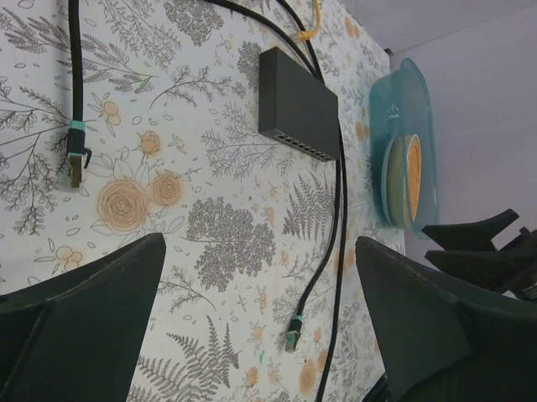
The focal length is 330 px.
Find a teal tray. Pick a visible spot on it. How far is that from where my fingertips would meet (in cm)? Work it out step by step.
Where the fingertips would meet: at (258, 243), depth ≈ 14.9 cm
Teal tray: at (403, 109), depth ≈ 60.3 cm
Ahead = object depth - fingertip depth = 60.3 - 14.9 = 45.4 cm
Right of the fingertips ≈ 26.2 cm
Down from the fingertips ≈ -19.3 cm
Straight-line distance = √(ahead² + right² + down²) = √(45.4² + 26.2² + (-19.3)²) = 55.9 cm
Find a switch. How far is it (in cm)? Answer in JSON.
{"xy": [298, 105], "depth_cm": 40.2}
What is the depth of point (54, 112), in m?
0.209
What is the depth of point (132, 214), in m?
0.247
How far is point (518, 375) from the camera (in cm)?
5.8
